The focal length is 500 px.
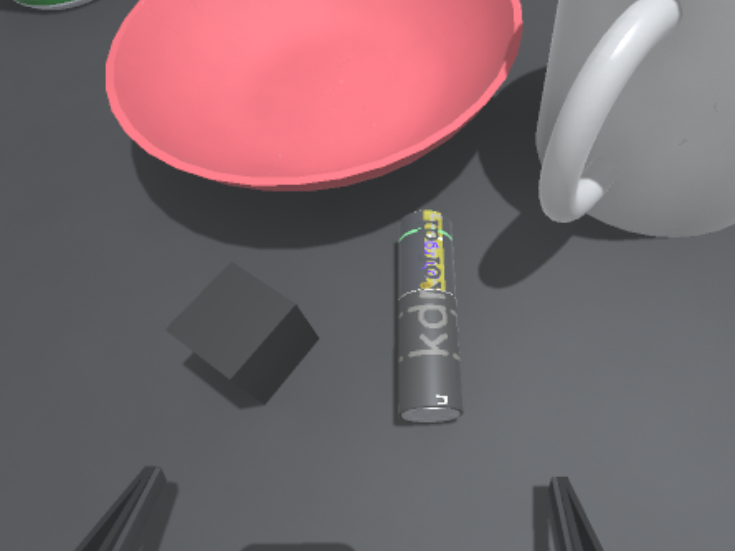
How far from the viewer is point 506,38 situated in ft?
0.586

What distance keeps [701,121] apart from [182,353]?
0.556ft

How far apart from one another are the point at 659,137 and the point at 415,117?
0.327 ft

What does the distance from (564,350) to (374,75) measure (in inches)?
5.69

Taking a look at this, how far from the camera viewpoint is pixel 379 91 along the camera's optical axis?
0.214 meters

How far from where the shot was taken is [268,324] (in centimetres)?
14.3

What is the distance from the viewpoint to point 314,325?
169 mm

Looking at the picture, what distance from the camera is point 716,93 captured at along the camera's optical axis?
0.112 metres

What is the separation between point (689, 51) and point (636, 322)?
0.264 feet

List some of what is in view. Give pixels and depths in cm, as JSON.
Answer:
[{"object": "battery", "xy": [428, 320], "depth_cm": 14.3}, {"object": "mug", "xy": [729, 37], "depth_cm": 10.0}, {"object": "cube", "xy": [245, 332], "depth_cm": 14.3}, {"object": "bowl", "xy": [314, 53], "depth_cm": 23.3}]

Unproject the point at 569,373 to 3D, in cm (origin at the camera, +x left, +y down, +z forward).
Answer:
(-6.2, 3.0, 14.6)

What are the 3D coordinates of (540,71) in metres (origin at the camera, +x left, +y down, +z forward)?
(-0.076, -0.090, 0.211)

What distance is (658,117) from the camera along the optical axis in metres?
0.125

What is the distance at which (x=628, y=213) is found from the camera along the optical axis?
0.521 feet

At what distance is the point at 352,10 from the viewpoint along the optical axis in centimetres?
23.8
